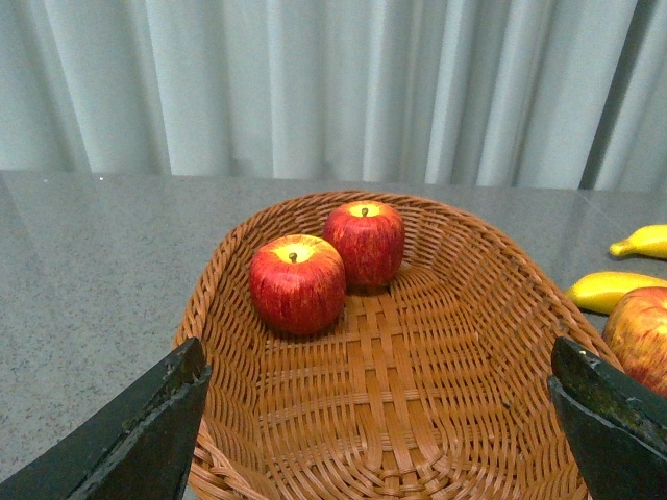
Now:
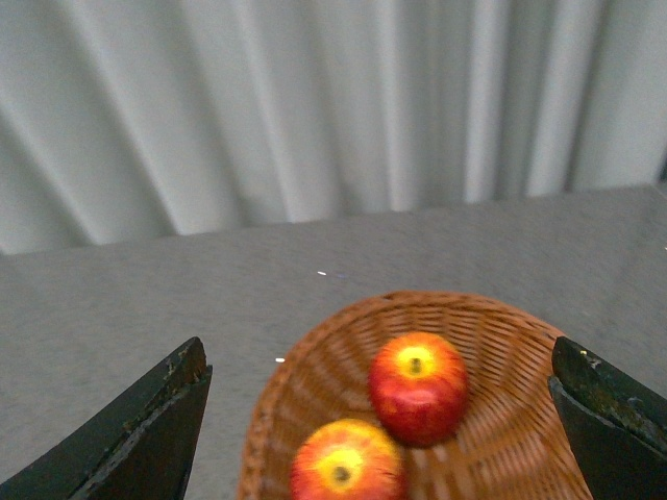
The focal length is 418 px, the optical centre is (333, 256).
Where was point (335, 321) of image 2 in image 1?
[303, 198]
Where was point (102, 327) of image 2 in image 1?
[88, 217]
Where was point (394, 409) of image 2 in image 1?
[342, 233]
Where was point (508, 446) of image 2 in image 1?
[430, 301]
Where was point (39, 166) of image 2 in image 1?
[60, 90]
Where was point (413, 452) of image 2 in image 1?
[351, 296]
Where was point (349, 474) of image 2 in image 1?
[301, 256]
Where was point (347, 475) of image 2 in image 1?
[299, 256]
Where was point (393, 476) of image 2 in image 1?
[334, 261]
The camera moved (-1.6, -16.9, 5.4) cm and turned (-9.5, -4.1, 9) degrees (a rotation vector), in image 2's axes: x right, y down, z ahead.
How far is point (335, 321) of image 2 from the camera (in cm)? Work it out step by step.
In image 1: (303, 198)
Lens distortion: small
Without the rotation = (303, 198) rotated by (9.5, 4.1, -9) degrees = (318, 129)
Disparity in y = 129 - 321 = -192 px
Pixels from centre = 129 - 256 = -127 px
Depth = (focal length * move down - pixels from centre * move ahead) / disparity = (418 * (-16.9) - (-127) * 5.4) / (-192) = (-7064.2 - (-685.8)) / (-192) = -6378.4 / (-192) = 33.2 cm
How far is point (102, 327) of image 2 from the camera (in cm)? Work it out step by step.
In image 1: (88, 217)
Lens distortion: small
Without the rotation = (88, 217) rotated by (9.5, 4.1, -9) degrees = (114, 185)
Disparity in y = 185 - 327 = -142 px
Pixels from centre = 185 - 256 = -71 px
Depth = (focal length * move down - pixels from centre * move ahead) / disparity = (418 * (-16.9) - (-71) * 5.4) / (-142) = (-7064.2 - (-383.4)) / (-142) = -6680.8 / (-142) = 47.0 cm
